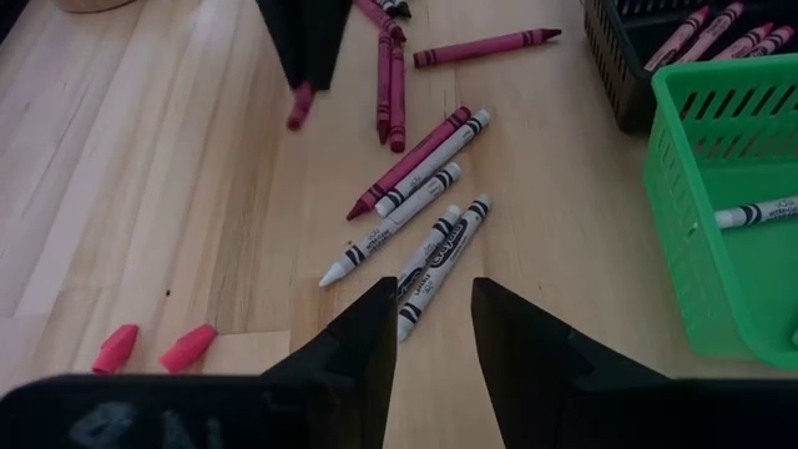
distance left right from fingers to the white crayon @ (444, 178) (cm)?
Right: 1.2 cm.
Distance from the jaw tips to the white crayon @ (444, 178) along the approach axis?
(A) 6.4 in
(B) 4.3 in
(B) 4.3 in
